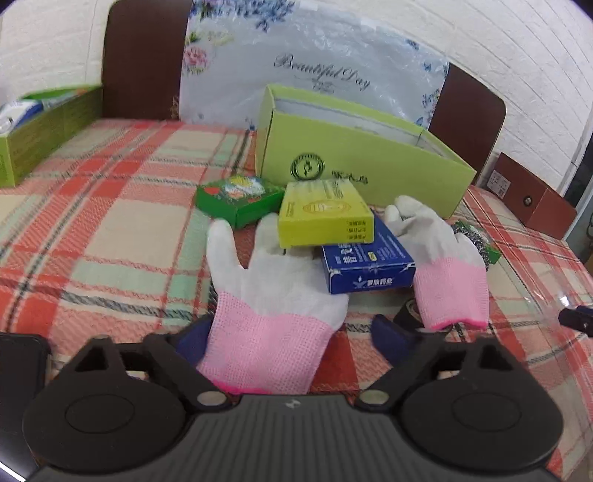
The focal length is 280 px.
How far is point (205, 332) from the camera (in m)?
0.127
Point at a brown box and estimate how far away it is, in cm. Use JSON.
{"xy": [515, 184], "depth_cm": 47.9}
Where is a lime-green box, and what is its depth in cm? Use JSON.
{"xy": [310, 134], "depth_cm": 25.0}
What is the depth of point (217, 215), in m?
0.225
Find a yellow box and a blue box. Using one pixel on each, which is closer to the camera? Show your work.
Yellow box: pixel (320, 213), depth ≈ 18.7 cm
Blue box: pixel (377, 265), depth ≈ 15.9 cm
Comparison: 15.9 < 18.7
Answer: blue box
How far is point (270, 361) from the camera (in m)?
0.132
